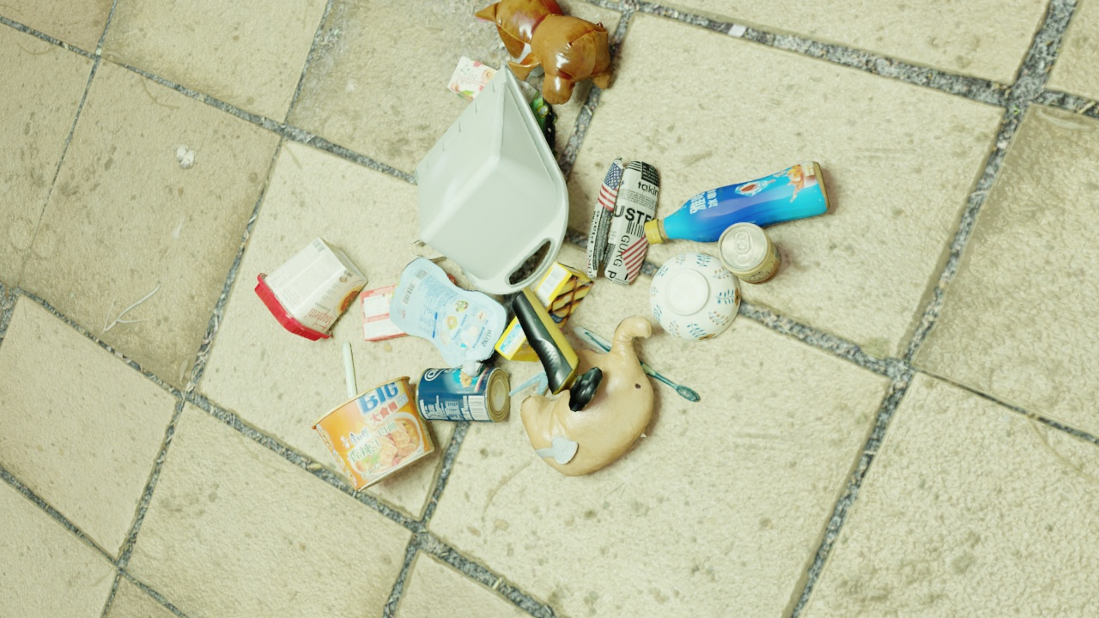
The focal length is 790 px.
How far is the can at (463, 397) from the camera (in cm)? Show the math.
Edge pixels: (416, 395), (509, 396)
Physical size ≈ 12.8 cm
Size in the image = √((509 - 416)² + (396 - 395)²) = 93 px
Depth = focal length · physical size / size in the image = 790 · 12.8 / 93 = 108.7 cm
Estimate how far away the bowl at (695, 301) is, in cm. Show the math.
Edge pixels: (649, 297), (741, 297)
Physical size ≈ 11.3 cm
Size in the image = 741 - 649 = 92 px
Depth = focal length · physical size / size in the image = 790 · 11.3 / 92 = 97.0 cm
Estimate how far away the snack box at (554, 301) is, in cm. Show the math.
Edge pixels: (575, 268), (507, 360)
Physical size ≈ 15.0 cm
Size in the image = √((575 - 507)² + (360 - 268)²) = 114 px
Depth = focal length · physical size / size in the image = 790 · 15.0 / 114 = 103.9 cm
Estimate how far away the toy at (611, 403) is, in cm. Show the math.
Edge pixels: (528, 437), (652, 325)
Physical size ≈ 21.2 cm
Size in the image = √((652 - 528)² + (437 - 325)²) = 167 px
Depth = focal length · physical size / size in the image = 790 · 21.2 / 167 = 100.3 cm
